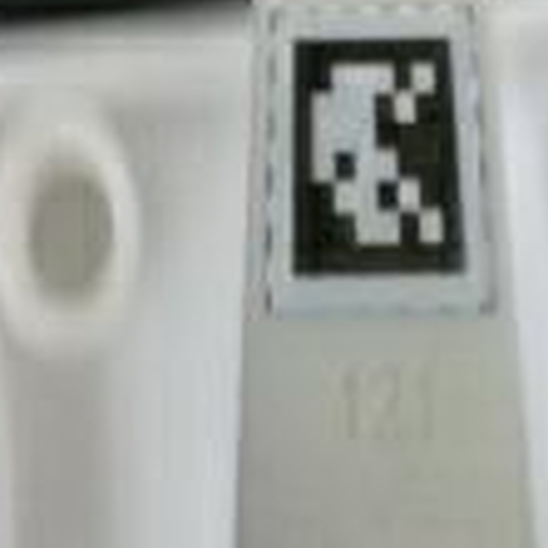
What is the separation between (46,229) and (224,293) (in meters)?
0.05

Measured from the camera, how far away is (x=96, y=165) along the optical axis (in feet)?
0.71

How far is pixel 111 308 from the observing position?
0.21 m

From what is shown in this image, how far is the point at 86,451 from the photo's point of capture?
0.708 ft

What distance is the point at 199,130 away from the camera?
8.63 inches

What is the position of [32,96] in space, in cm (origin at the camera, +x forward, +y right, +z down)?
(21.4, -6.4, -2.6)

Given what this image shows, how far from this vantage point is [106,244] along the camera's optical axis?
0.22 metres

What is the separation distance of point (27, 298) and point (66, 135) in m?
0.03

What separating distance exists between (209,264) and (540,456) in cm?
10.4

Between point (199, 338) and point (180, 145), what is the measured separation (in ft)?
0.10

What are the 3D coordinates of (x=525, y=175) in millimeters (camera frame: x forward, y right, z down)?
(229, 75, -17)

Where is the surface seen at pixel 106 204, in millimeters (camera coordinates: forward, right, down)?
(217, -46, -11)

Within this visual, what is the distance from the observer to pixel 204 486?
0.22m

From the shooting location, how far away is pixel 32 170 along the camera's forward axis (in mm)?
214

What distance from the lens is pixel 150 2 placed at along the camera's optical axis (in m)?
0.22

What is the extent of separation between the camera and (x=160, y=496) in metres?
0.22

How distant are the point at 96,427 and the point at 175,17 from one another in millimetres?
67

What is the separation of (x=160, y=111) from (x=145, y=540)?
0.218ft
